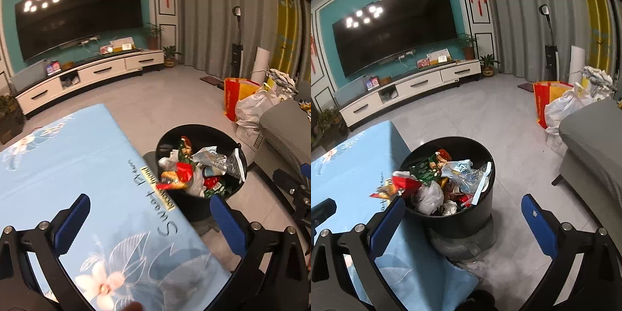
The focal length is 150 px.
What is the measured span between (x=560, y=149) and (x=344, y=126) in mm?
2319

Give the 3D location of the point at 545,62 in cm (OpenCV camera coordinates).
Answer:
(103.7, -121.8, 144.3)

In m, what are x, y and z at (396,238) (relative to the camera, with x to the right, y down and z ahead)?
(-0.126, 0.151, 0.213)

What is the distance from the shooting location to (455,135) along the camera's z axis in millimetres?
1129

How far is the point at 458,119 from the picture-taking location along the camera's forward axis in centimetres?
128.9

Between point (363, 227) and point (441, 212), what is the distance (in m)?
0.30

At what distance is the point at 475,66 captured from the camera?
184.5 centimetres

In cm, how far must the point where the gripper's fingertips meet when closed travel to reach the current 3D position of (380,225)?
7.9

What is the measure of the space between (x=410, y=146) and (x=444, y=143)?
821 mm

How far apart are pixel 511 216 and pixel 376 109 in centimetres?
188.9

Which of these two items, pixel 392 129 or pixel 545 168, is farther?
pixel 545 168

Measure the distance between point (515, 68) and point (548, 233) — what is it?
2.54 meters

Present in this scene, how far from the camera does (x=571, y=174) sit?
1.742 feet

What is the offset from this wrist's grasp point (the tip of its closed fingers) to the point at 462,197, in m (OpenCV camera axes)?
(-0.008, 0.068, 0.232)

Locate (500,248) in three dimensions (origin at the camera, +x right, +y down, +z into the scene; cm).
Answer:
(14.3, 39.4, 52.2)

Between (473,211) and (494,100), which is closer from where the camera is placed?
(473,211)

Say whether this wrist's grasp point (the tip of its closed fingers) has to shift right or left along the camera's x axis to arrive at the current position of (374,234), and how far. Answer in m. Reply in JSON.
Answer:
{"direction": "left", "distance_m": 0.049}

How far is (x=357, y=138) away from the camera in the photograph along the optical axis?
1.639 feet

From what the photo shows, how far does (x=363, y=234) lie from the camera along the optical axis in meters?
0.06

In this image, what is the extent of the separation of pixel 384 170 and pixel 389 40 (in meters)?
1.98

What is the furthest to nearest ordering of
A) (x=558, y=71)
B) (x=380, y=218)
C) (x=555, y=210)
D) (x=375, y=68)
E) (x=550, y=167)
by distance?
(x=375, y=68)
(x=558, y=71)
(x=550, y=167)
(x=555, y=210)
(x=380, y=218)

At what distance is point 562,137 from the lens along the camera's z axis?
1.546 ft

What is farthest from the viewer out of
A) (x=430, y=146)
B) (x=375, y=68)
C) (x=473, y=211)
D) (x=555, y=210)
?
(x=375, y=68)

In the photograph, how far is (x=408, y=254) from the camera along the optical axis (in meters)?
0.20

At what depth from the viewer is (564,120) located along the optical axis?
0.49 m

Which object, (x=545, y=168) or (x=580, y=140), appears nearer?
(x=580, y=140)

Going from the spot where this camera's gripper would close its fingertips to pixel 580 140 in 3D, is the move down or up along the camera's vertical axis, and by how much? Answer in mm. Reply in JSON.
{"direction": "up", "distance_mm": 87}
